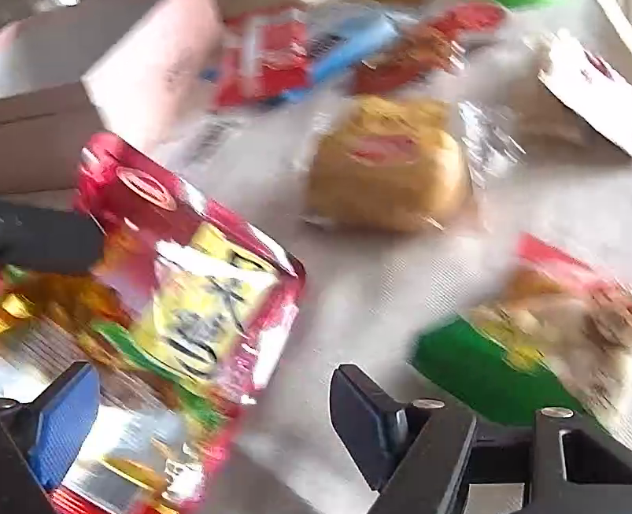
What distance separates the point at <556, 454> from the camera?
7.9 centimetres
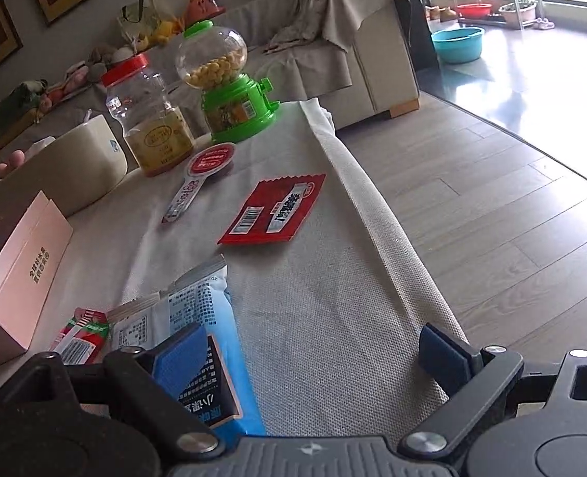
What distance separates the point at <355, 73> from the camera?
148.6 centimetres
